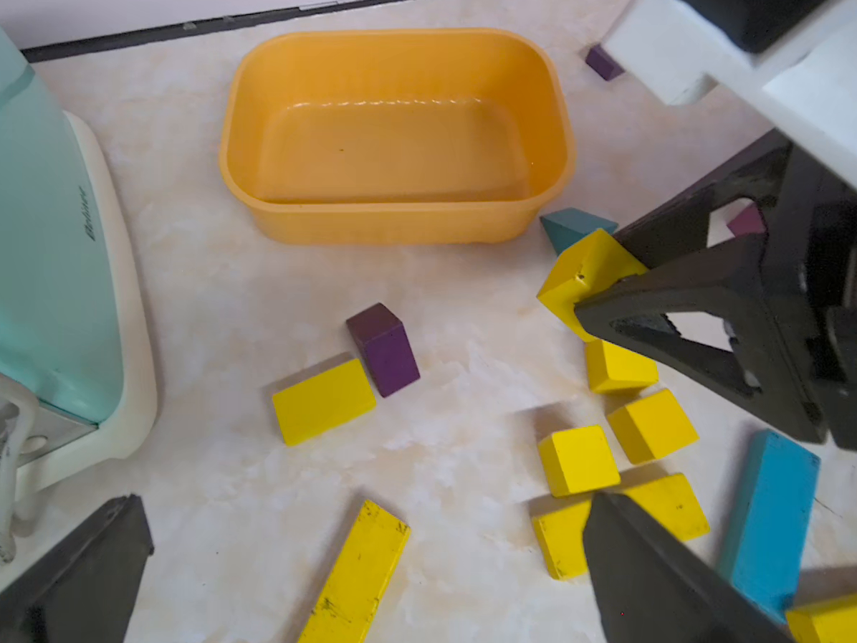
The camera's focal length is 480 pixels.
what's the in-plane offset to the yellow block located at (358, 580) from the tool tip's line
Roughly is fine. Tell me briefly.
The move is 2 mm left and 175 mm down.
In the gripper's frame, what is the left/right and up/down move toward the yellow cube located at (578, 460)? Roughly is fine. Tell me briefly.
It's 121 mm right and 130 mm down.
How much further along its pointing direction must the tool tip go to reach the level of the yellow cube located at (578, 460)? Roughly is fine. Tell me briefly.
128 mm ahead.
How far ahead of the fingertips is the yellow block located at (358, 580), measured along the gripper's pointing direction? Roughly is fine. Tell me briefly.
About 93 mm, forward only.
